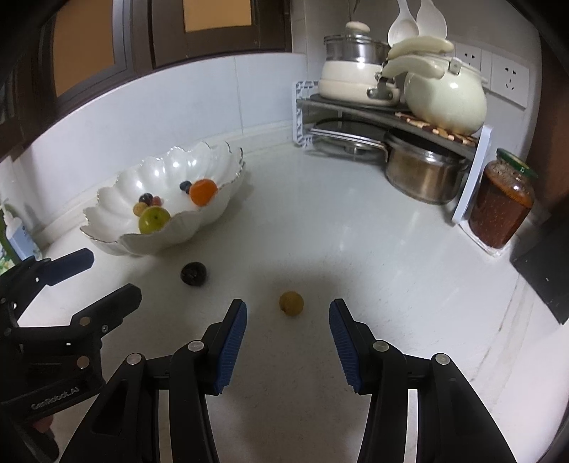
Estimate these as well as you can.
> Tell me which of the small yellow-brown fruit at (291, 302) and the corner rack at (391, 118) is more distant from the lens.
The corner rack.
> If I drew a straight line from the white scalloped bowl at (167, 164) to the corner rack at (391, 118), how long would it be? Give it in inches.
Approx. 16.6in.
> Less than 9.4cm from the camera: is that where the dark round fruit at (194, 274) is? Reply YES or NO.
NO.
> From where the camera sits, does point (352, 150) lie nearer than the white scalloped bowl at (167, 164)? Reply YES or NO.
NO.
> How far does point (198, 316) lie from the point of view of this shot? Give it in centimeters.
Approx. 19.8cm.
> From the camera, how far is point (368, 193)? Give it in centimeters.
Approx. 34.7cm.
